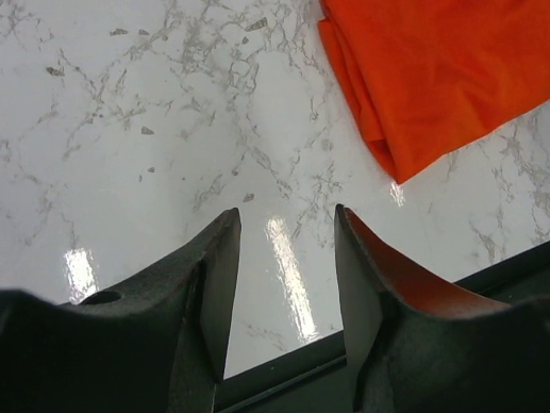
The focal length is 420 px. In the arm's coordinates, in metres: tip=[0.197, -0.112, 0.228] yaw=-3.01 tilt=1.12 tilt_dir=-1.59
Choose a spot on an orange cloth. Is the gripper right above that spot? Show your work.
Orange cloth: pixel (438, 42)
Where the gripper would land: (211, 242)
Error right in the picture ≈ 0.216 m
Error up in the picture ≈ 0.200 m
Picture right, in the arm's axes = (cos(yaw), sin(yaw)) = (cos(-3.01), sin(-3.01)) = (-0.991, -0.131)
Picture up, in the arm's axes = (-sin(yaw), cos(yaw)) = (0.131, -0.991)
Move = error right × picture right + error up × picture up = 0.216 × (-0.991, -0.131) + 0.200 × (0.131, -0.991) = (-0.188, -0.226) m
New position = tip + move = (0.197, -0.112) + (-0.188, -0.226) = (0.009, -0.338) m
Length of the move = √((-0.188)² + (-0.226)²) = 0.294 m
Lined up (within 0.02 m)? 0.294 ≥ 0.02, so no
